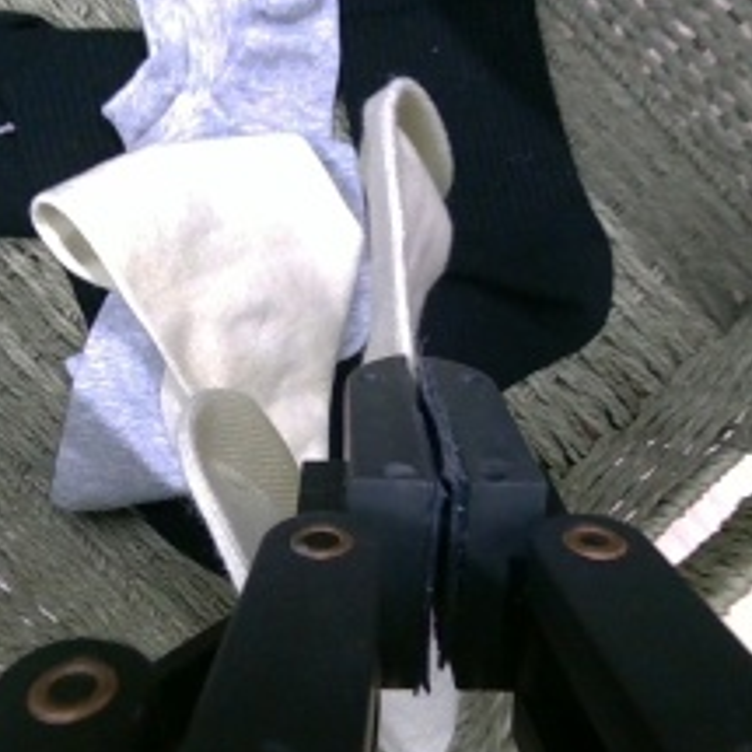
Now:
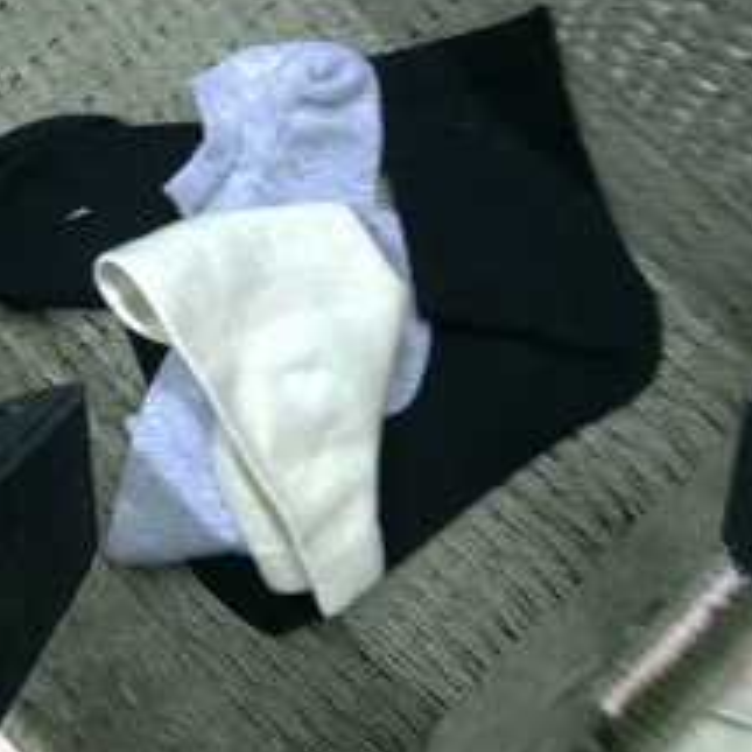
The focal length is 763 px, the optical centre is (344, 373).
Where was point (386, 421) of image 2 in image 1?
[338, 367]
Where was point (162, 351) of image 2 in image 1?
[104, 293]
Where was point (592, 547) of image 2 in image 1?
hidden
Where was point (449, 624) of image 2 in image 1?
hidden
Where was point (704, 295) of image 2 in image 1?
[655, 243]
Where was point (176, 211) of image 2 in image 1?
[116, 135]
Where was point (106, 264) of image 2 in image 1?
[43, 204]
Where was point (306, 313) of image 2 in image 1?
[260, 257]
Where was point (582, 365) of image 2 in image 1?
[534, 313]
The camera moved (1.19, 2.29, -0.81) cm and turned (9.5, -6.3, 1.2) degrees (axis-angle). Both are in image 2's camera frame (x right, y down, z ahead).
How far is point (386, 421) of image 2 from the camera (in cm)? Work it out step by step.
In image 1: (338, 367)
Lens distortion: small
Without the rotation = (338, 367) rotated by (-9.5, 6.3, -1.2) degrees = (424, 494)
Shift in y = 494 − 421 = 73 px
Pixels from centre = 494 − 373 = 121 px
Depth = (focal length × move down − pixels from centre × move ahead) ÷ shift = (763 × 2.29 − 121 × (-0.81)) ÷ 73 = (1747.27 − (-98.01)) ÷ 73 = 1845.28 ÷ 73 = 25.3 cm
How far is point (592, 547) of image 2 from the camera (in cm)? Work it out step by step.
In image 1: hidden, so can't triangulate
Estimated depth ≈ 26.0 cm
